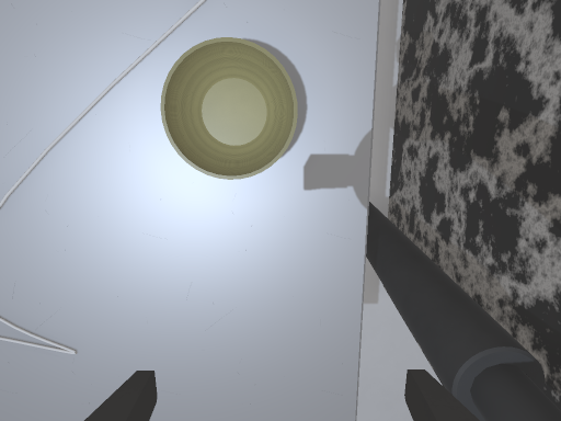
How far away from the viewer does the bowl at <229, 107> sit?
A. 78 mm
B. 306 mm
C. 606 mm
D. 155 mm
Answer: B.
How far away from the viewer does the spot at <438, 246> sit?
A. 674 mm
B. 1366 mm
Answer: A.
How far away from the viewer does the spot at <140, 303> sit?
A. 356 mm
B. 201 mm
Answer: A.
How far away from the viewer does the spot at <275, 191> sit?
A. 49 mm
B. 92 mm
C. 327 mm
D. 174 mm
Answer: C.
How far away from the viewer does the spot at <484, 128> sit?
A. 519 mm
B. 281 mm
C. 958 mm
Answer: A.
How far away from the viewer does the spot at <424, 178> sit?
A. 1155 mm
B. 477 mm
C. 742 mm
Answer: C.
